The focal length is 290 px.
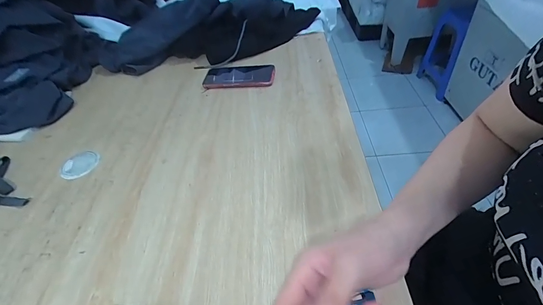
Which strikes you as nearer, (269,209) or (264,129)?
(269,209)

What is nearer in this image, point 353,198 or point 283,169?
point 353,198

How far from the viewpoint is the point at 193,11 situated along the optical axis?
72.9 centimetres

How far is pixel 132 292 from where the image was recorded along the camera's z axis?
1.146 feet

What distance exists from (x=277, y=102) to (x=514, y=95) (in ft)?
1.292

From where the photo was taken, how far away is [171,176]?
476 mm

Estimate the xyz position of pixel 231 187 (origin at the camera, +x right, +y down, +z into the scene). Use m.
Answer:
(-0.062, 0.054, 0.450)

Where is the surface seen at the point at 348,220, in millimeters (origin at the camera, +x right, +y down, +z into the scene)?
(103, 91, 390)

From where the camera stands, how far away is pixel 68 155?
545 millimetres

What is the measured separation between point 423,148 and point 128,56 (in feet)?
4.656

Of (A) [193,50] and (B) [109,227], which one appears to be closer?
(B) [109,227]

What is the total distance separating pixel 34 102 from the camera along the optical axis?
2.058ft

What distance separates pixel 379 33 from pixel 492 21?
1.090 metres

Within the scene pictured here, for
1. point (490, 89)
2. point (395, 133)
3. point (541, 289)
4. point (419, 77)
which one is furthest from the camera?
point (419, 77)

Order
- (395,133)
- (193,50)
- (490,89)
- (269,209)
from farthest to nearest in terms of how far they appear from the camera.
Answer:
(395,133), (490,89), (193,50), (269,209)

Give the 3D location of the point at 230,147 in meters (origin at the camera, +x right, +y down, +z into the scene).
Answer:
(-0.071, -0.008, 0.512)

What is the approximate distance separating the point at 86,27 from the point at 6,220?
603 mm

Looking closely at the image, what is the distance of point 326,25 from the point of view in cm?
89.1

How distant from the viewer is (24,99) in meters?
0.614

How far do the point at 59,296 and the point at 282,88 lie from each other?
0.505 metres

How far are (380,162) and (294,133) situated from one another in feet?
3.650

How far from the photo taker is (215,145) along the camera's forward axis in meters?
0.519

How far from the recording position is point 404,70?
205.6cm
